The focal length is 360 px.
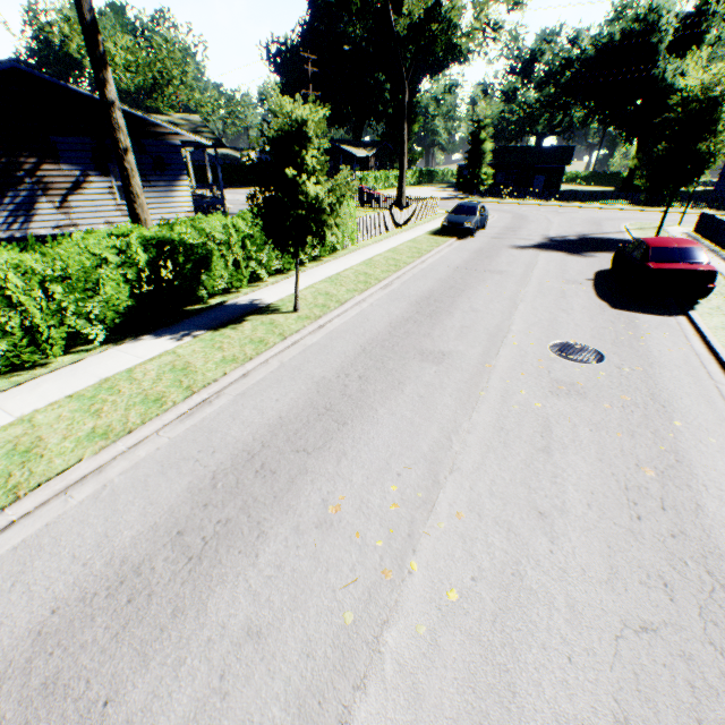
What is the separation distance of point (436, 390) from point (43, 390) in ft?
23.7

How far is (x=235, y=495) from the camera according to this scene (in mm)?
4695

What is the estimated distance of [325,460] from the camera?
5.25m

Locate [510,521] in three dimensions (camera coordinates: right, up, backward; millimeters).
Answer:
(1791, -1928, -4391)

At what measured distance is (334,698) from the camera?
2.93 metres

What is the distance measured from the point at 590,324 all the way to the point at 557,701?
9052 millimetres

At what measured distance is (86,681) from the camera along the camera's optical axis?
301cm

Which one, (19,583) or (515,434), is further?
(515,434)

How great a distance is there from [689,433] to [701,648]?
12.3ft

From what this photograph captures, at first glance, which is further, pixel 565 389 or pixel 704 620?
pixel 565 389

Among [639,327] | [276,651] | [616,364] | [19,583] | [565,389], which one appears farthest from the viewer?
[639,327]

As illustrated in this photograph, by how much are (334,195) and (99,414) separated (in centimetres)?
694

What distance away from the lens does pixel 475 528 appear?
4.30 metres

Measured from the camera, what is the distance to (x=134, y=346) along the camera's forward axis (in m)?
8.16

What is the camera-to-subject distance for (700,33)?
42.8 m

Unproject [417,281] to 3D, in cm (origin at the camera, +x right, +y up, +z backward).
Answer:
(199, 293, -1313)

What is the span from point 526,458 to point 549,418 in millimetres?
1228

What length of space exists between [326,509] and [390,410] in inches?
88.5

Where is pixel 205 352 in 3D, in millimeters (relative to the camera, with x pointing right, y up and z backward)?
(-3422, 210, -7906)

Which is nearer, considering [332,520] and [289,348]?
[332,520]

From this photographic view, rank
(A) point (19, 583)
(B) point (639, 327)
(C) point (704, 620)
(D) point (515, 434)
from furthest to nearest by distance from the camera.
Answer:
1. (B) point (639, 327)
2. (D) point (515, 434)
3. (A) point (19, 583)
4. (C) point (704, 620)

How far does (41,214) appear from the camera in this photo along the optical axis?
584 inches

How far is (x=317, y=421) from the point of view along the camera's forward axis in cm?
603
